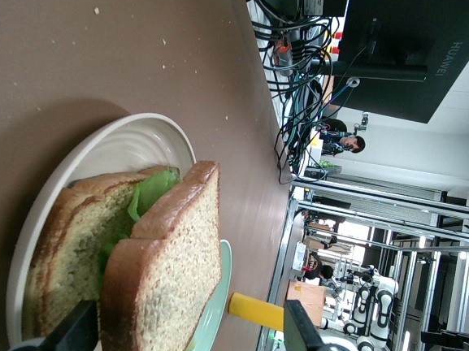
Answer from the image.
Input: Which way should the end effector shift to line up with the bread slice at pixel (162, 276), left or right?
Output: left
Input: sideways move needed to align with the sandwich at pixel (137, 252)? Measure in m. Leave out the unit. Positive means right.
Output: -0.024
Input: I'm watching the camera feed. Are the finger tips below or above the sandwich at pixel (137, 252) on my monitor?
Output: below
